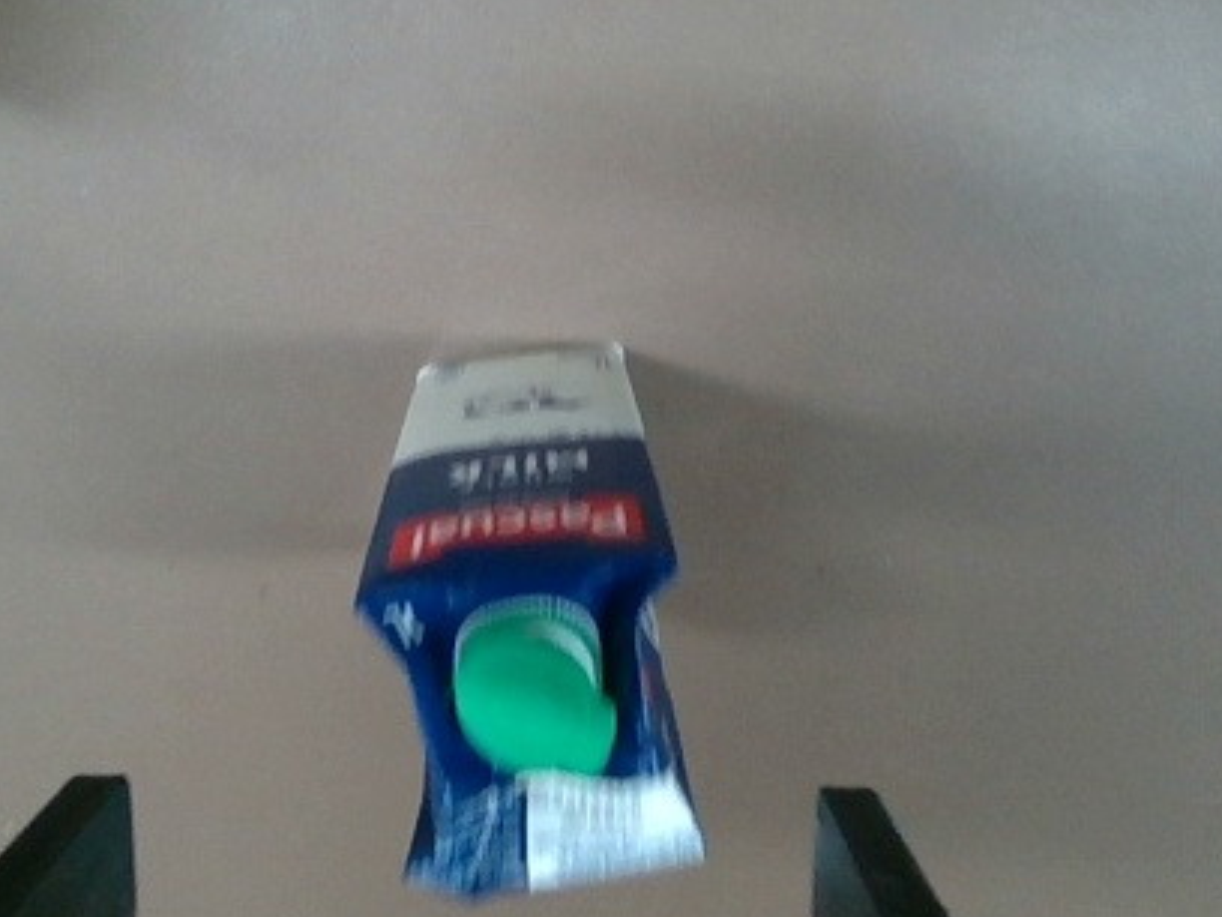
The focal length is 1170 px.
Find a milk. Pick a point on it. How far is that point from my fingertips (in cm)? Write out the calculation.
Where the fingertips would meet: at (475, 850), depth ≈ 16.4 cm
Milk: at (531, 624), depth ≈ 23.0 cm
Forward = object depth − fingertip depth = 23.0 − 16.4 = 6.6 cm
Right of the fingertips ≈ 0.7 cm
Down from the fingertips ≈ -2.0 cm
Distance = √(forward² + right² + down²) = √(6.6² + 0.7² + (-2.0)²) = 6.9 cm
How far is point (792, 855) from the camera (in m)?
0.487
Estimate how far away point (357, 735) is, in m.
0.465
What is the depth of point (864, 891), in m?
0.125
